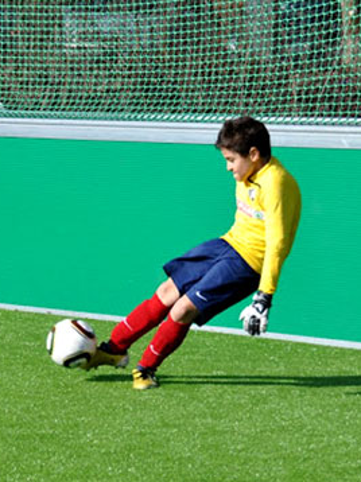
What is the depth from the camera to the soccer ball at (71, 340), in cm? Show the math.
Opposite edges: (45, 343), (98, 343)
True size across the view ≈ 28.0 cm
Size in pixels = 98 - 45 = 53 px
Focal length ≈ 2620 px
Distance from the camera = focal length * true size / size in pixels = 2620 * 28.0 / 53 = 1384.2 cm
